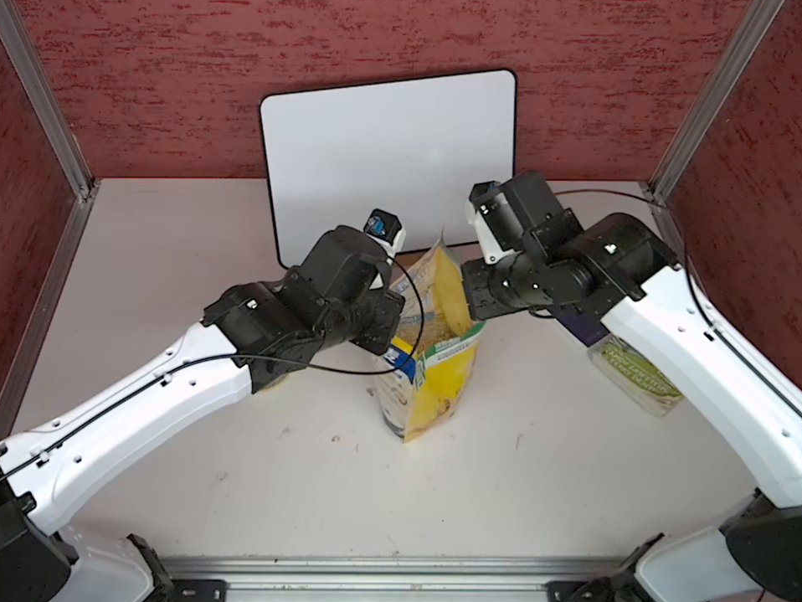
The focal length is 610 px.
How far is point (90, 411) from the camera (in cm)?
44.6
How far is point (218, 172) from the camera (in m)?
1.245
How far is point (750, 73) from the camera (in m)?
1.021
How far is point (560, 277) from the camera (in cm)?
50.0
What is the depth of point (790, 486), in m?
0.418
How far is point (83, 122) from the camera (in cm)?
115.7
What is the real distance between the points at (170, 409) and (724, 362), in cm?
41.2
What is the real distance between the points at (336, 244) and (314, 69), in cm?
60.9
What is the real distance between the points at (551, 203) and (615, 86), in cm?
66.7
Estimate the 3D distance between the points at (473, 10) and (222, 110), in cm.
48.2
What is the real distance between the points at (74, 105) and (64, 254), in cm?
28.5
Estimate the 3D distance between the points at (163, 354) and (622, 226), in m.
0.388
